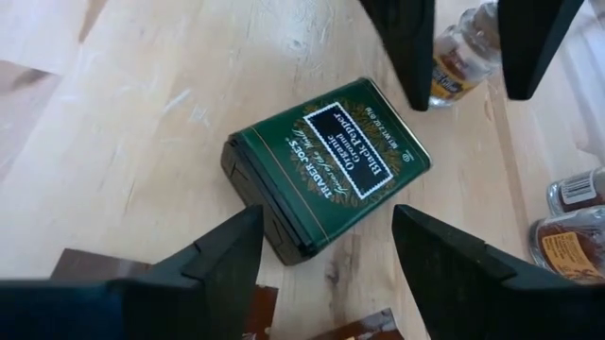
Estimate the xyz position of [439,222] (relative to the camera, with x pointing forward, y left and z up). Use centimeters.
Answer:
(8.8, -4.0, -1.6)

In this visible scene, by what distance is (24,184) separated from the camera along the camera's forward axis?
116 millimetres

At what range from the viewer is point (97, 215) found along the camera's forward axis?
0.12 metres

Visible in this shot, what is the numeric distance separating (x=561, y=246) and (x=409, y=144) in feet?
0.38

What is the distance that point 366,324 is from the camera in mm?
125

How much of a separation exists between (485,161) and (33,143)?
0.817 ft

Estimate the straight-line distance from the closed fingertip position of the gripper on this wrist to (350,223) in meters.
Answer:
0.01

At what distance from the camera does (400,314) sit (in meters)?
0.15

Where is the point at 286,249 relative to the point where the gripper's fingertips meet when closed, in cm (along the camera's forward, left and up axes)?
(1.3, 1.7, -1.4)

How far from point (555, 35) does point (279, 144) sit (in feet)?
0.45

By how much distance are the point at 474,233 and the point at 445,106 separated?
87 millimetres

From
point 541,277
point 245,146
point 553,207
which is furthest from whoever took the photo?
point 553,207

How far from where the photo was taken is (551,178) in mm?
226

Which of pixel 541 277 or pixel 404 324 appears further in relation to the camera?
pixel 404 324

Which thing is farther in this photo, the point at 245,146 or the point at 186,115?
the point at 186,115

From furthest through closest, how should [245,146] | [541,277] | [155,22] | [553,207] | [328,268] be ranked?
1. [553,207]
2. [155,22]
3. [328,268]
4. [245,146]
5. [541,277]

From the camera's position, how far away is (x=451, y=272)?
0.07m

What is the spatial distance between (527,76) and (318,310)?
150mm

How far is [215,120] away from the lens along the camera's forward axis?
0.15 meters

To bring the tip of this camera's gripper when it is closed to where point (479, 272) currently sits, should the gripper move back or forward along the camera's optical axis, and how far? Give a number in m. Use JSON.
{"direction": "back", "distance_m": 0.047}

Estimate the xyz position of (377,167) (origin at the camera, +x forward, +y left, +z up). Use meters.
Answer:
(0.134, -0.033, 0.000)

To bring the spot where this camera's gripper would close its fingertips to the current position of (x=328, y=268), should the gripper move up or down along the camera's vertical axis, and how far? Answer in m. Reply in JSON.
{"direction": "down", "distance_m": 0.028}

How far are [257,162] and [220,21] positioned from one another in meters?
0.11

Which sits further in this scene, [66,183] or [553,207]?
[553,207]

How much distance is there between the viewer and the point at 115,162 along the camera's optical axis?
130 millimetres

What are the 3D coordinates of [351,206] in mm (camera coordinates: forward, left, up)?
(122, -20, -15)

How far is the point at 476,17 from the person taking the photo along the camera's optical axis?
0.17 meters
